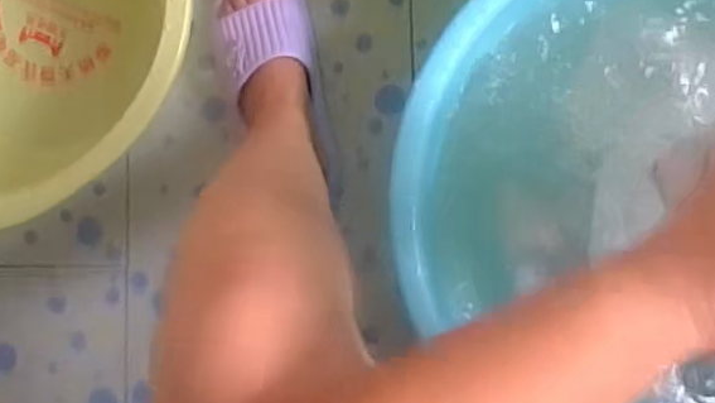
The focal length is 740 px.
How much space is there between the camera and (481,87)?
2.037 ft

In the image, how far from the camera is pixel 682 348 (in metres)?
0.268

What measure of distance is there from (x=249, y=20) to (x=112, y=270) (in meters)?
0.303

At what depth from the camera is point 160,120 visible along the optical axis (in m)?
0.777

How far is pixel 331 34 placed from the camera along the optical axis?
0.755 m

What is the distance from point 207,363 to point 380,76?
0.497m

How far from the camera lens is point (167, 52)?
0.605m

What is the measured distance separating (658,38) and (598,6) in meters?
0.057

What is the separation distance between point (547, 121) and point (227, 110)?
319 millimetres

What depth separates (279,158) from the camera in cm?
59.0

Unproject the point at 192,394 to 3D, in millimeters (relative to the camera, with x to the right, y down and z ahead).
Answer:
(-70, 80, 322)

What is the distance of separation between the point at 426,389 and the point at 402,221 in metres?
0.310

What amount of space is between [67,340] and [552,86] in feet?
1.803

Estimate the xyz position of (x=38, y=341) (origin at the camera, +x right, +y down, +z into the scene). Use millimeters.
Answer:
(-333, 142, 780)

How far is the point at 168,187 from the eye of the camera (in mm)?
784

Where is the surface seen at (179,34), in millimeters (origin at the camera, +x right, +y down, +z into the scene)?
(-149, -141, 603)

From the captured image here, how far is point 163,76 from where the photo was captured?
61.1 cm

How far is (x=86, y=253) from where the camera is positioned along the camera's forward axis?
0.780 metres
